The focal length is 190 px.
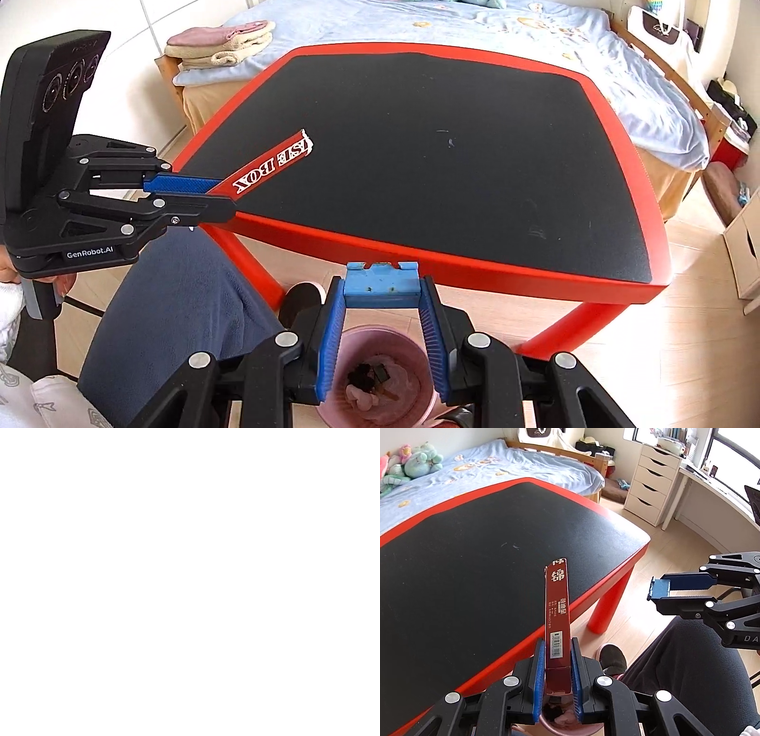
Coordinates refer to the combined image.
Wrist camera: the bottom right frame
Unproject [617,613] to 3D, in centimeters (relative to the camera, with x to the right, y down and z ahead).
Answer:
(22.1, 14.1, 86.6)

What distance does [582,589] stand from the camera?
303mm

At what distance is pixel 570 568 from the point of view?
331 millimetres

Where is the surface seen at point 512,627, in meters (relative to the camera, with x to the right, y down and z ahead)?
(-0.076, 0.061, 0.241)

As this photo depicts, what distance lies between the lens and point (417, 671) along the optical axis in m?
0.170

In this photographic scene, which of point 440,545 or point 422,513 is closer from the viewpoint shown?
point 440,545

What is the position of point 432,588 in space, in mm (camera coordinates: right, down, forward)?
(-228, 6, 260)

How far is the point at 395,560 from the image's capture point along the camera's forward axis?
0.944 ft

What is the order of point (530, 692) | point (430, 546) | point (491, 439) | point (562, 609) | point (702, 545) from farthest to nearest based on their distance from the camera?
point (702, 545) → point (491, 439) → point (430, 546) → point (562, 609) → point (530, 692)

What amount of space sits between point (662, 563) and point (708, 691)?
3.667 ft

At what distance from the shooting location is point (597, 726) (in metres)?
0.379

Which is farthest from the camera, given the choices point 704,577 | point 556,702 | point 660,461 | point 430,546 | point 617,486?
point 617,486

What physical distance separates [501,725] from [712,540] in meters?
2.260

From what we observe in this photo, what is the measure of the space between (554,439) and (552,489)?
1484mm

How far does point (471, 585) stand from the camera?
0.277m

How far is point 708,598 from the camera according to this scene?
124 millimetres

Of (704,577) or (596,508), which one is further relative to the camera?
(596,508)

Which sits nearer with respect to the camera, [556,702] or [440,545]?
[440,545]

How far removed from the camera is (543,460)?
1065 mm

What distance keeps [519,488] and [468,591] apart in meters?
0.428

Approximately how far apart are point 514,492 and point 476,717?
58.8 centimetres

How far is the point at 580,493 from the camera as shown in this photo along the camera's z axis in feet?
2.964

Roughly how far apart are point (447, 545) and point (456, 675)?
0.886 feet
